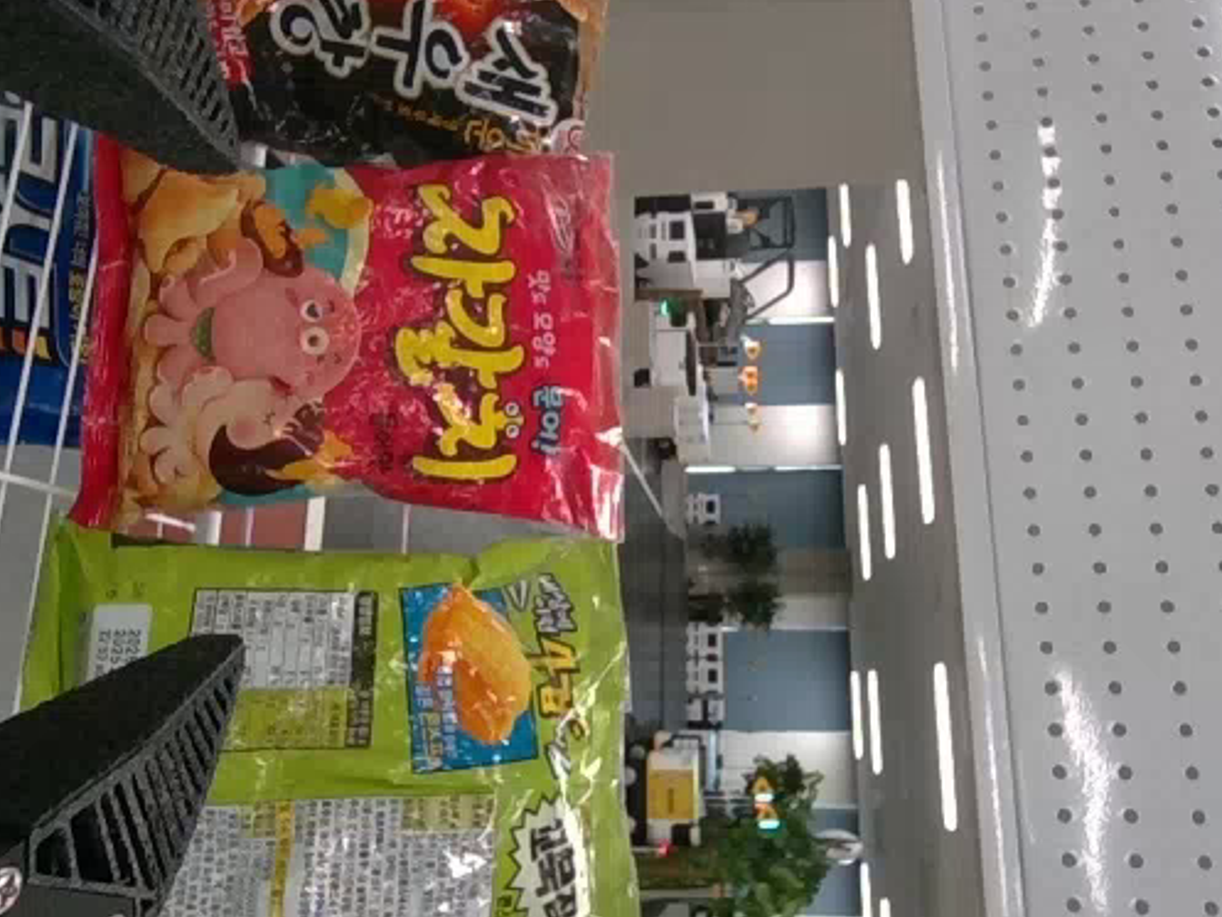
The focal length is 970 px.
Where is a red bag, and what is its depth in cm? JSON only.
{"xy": [311, 330], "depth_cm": 36.4}
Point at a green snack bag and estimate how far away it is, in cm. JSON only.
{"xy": [416, 792], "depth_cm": 34.4}
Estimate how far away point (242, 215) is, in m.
0.371
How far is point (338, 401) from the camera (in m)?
0.360
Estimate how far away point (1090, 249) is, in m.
0.433
